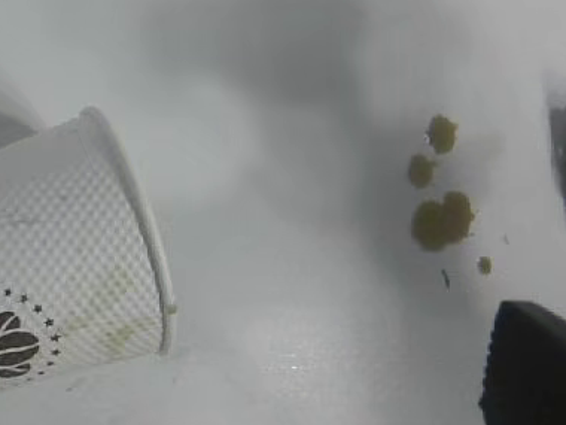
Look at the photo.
What width must the gripper clear to close on the stain at <440, 222>?
a: 2 cm
b: 1 cm
a
How much distance separates the camera from the stain at <440, 222>?
a: 54 cm
b: 85 cm
c: 34 cm
d: 22 cm
c
